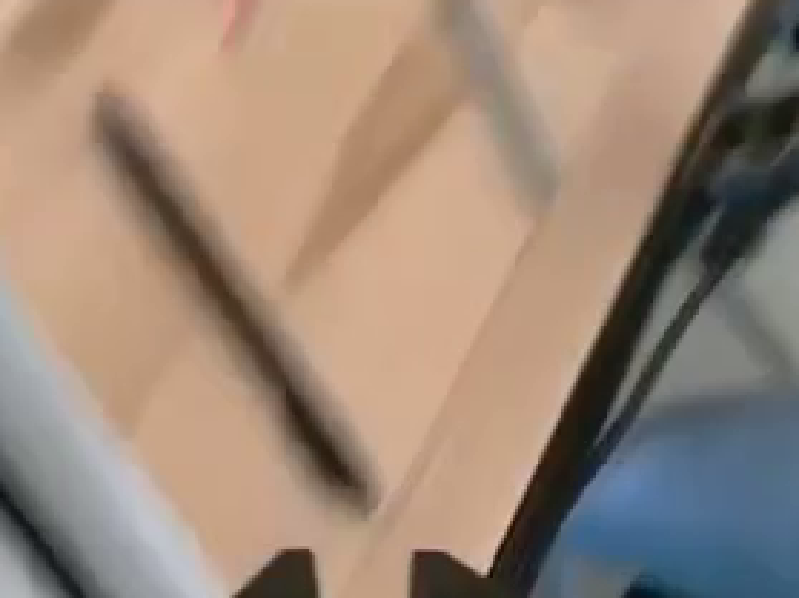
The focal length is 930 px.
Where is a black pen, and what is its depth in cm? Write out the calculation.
Location: (307, 416)
Edge pixels: (98, 97), (369, 508)
Apparent span = sqrt((369 - 98)^2 + (508 - 97)^2) = 492 px
Real span ≈ 14.8 cm
Distance from the camera = focal length * real span / apparent span = 930 * 14.8 / 492 = 28.0 cm
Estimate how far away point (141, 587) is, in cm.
25.8
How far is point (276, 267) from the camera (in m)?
0.285
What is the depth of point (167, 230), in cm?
26.6
